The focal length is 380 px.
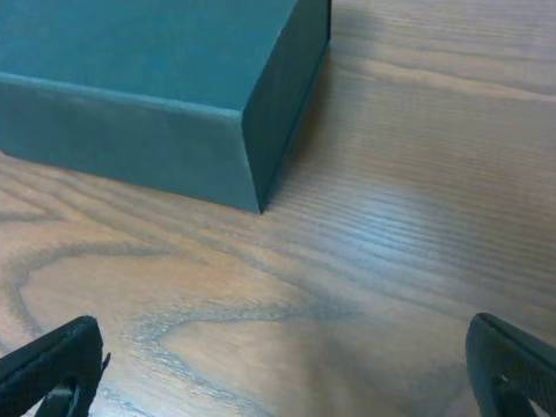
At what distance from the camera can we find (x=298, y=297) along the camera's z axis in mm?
201

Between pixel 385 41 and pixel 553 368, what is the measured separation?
30.3 centimetres

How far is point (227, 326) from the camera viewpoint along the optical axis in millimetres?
196

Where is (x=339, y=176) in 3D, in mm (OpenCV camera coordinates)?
(40, -20, 242)

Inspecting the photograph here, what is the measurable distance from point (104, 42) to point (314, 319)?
0.186 metres

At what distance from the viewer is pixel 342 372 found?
0.588 ft

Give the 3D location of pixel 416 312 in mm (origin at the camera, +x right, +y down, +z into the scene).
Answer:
(71, 53, 191)

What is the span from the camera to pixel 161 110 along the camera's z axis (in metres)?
0.176

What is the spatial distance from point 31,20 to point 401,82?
250mm

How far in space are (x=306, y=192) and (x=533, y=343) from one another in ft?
0.556

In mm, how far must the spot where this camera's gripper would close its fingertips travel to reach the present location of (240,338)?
104

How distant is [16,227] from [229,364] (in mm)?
169

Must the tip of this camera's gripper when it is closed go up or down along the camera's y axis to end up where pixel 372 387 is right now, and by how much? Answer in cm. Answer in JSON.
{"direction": "down", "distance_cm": 4.9}

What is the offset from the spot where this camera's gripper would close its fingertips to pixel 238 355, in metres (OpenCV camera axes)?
(-0.020, 0.039, 0.093)

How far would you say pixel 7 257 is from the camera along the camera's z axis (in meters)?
0.231

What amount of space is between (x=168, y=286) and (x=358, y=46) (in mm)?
243

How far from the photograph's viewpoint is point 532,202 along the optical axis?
0.220m

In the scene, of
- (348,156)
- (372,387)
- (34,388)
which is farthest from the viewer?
(348,156)

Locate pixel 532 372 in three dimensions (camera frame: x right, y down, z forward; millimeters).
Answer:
(47, 30, 68)

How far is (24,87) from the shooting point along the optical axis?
0.196 metres

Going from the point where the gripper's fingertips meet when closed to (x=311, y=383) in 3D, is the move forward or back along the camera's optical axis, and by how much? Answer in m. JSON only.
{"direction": "forward", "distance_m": 0.083}

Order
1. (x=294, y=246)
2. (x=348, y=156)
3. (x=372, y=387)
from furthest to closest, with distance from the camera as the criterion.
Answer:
(x=348, y=156) → (x=294, y=246) → (x=372, y=387)

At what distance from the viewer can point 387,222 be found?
0.220m

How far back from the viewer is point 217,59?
184 millimetres

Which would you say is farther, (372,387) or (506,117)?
(506,117)

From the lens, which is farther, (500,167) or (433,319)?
(500,167)

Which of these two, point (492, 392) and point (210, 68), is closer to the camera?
point (492, 392)
